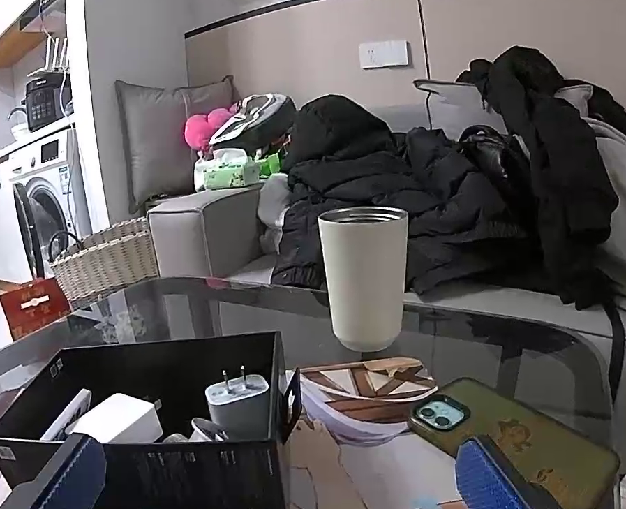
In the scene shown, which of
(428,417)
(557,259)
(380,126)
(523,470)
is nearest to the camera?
(523,470)

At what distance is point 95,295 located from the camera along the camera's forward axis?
45.93 inches

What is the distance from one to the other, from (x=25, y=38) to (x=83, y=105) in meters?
1.486

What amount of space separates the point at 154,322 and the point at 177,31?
1595 millimetres

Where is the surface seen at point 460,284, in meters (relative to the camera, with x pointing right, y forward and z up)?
(0.281, 0.783, -0.051)

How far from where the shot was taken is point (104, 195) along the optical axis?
4.633 ft

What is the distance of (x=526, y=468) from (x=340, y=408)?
5.91 inches

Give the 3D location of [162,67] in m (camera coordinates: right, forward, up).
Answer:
(-0.605, 1.599, 0.805)

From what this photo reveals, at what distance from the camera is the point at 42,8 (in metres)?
1.635

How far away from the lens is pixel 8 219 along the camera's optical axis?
6.474 feet

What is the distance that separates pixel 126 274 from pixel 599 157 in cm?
120.4

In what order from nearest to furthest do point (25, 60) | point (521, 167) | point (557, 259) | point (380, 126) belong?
point (557, 259) < point (521, 167) < point (380, 126) < point (25, 60)

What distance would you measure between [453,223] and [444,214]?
0.114 feet

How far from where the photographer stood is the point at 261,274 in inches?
37.09

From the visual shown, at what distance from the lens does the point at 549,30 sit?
106.4 cm

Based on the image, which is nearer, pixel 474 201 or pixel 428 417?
pixel 428 417

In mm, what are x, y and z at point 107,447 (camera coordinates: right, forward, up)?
(-100, 176, -92)

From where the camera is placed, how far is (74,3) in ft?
4.053

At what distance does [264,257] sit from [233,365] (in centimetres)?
79.0

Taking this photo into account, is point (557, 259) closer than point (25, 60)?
Yes

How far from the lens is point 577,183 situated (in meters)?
0.622

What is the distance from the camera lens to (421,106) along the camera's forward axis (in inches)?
50.67

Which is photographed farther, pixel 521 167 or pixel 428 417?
pixel 521 167
